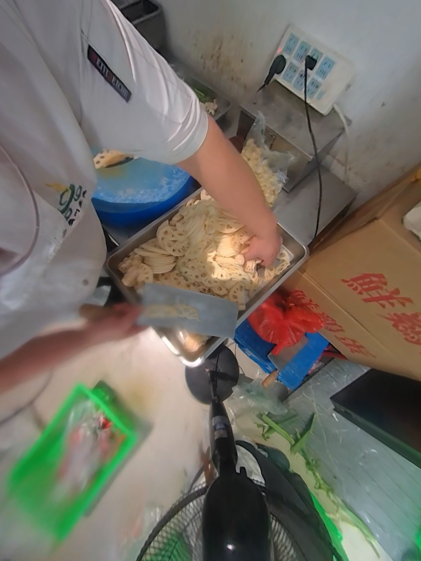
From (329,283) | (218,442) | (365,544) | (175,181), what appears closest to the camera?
(218,442)

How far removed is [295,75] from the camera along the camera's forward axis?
0.526 meters

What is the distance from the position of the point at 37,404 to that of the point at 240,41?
1858 mm

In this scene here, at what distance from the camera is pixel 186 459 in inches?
39.70

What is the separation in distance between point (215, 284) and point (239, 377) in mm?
922

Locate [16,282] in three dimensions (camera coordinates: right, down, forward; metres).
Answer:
(-0.224, 0.003, 0.205)

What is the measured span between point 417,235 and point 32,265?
0.637 metres

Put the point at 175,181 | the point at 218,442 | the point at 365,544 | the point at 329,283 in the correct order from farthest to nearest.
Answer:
1. the point at 365,544
2. the point at 329,283
3. the point at 175,181
4. the point at 218,442

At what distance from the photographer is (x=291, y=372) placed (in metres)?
0.886

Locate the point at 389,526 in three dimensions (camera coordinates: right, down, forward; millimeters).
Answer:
(933, 1286, 928)

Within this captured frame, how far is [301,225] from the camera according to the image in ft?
2.042

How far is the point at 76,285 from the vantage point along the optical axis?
31.1 cm

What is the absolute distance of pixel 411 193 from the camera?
1.210 feet

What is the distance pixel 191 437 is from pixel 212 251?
3.931 ft

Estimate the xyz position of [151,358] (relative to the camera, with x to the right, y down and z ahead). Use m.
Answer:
(-0.549, 0.721, 1.641)

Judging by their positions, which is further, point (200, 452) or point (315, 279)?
point (200, 452)

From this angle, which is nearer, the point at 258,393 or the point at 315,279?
the point at 315,279

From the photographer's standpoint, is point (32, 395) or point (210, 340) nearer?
point (210, 340)

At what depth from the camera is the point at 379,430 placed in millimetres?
665

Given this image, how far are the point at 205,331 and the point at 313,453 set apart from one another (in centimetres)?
123.5

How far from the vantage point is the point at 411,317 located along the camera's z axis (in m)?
0.466

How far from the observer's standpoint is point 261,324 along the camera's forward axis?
81.7cm

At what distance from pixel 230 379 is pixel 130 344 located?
1.124 meters
